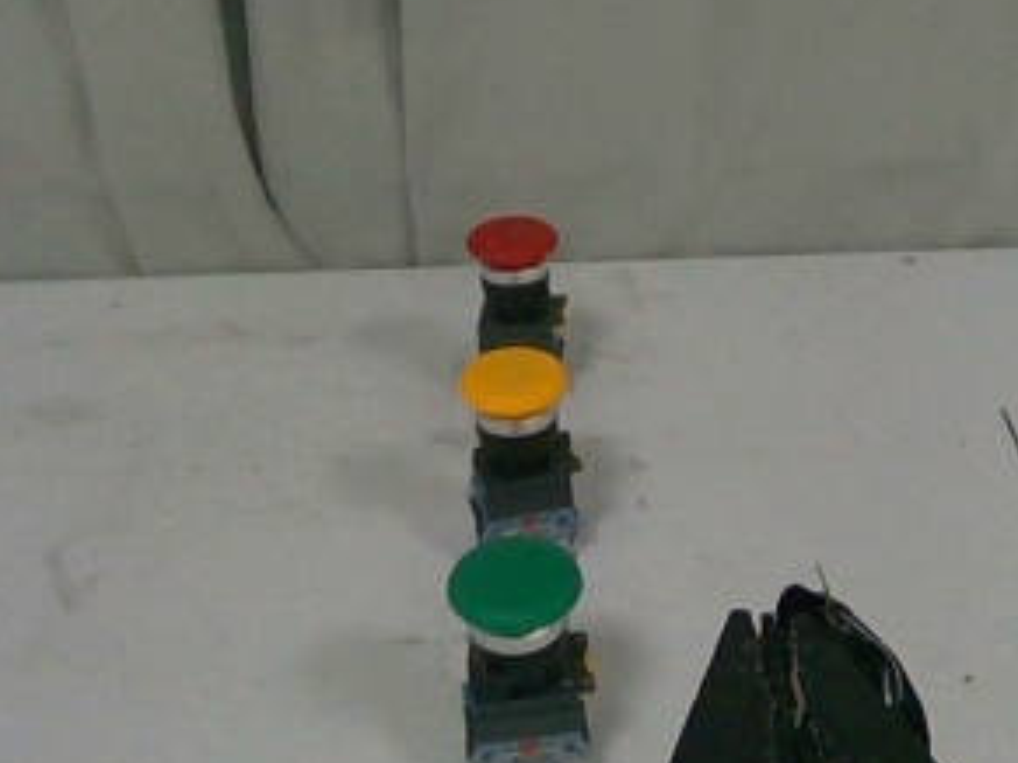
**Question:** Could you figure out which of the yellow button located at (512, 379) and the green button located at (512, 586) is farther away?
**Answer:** the yellow button

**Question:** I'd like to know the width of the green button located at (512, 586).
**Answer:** approx. 1.4in

